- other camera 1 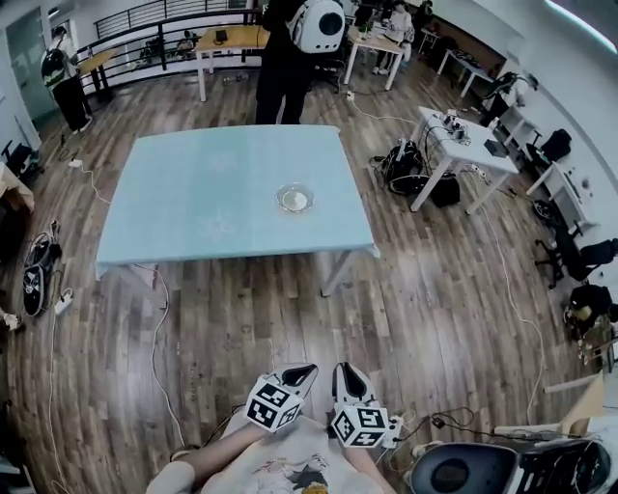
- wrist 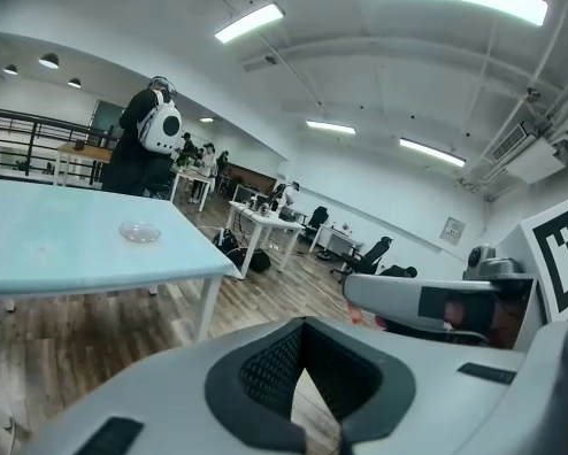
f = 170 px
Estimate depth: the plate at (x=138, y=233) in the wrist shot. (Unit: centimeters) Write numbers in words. Fifty-five centimetres.
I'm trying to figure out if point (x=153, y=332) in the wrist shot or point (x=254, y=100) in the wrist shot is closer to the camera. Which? Point (x=153, y=332) in the wrist shot.
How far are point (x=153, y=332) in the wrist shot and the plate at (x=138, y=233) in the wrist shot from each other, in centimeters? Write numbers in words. Eighty-one centimetres.
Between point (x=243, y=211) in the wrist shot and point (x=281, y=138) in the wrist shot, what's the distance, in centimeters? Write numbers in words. Three hundred eighty-seven centimetres.
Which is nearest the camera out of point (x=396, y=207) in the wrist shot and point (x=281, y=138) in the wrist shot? Point (x=396, y=207) in the wrist shot.
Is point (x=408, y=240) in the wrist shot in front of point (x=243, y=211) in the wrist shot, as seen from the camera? No.
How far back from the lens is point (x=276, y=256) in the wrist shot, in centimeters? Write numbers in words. Two hundred ninety-five centimetres.
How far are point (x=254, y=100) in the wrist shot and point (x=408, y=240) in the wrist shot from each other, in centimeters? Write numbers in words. Four hundred ninety-one centimetres.
